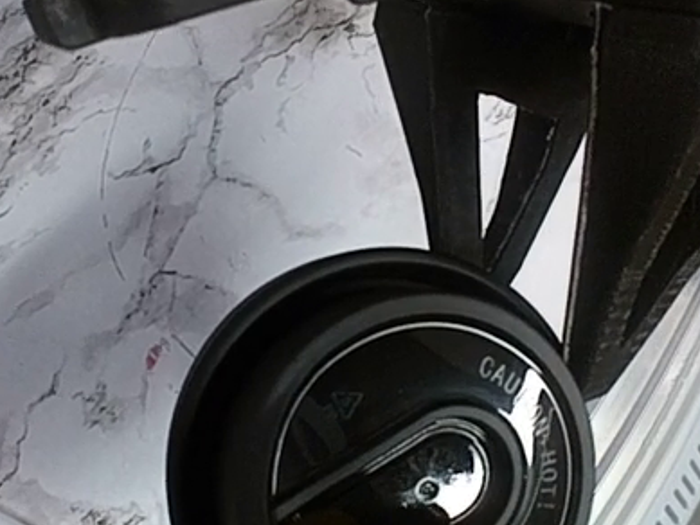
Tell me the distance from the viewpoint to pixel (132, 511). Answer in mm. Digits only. 191
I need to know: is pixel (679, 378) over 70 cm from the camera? No
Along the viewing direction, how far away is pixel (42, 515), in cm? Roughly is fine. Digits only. 18
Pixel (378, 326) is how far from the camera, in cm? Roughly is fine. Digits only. 10
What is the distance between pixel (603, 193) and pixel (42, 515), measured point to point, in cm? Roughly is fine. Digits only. 20
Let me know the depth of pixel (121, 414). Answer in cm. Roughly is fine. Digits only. 20
